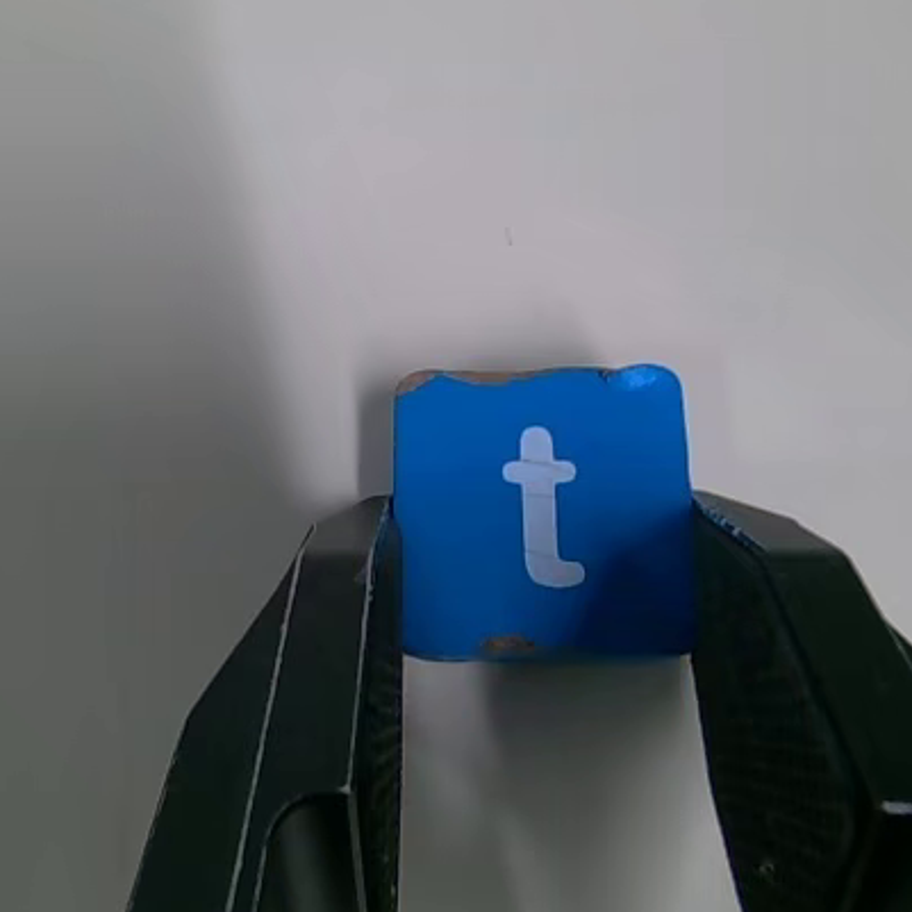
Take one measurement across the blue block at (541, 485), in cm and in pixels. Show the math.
True size ≈ 3.0 cm
Endpoints: (538, 374), (547, 656)
Apparent size = √((547 − 538)² + (656 − 374)²) = 282 px
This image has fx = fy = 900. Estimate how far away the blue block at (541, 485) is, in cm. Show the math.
Distance from the camera = focal length × true size / apparent size = 900 × 3.0 / 282 = 9.6 cm
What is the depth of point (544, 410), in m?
0.10
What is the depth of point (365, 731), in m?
0.07
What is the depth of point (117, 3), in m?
0.12
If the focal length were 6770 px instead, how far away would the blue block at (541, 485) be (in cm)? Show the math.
Distance from the camera = focal length × true size / apparent size = 6770 × 3.0 / 282 = 72.0 cm
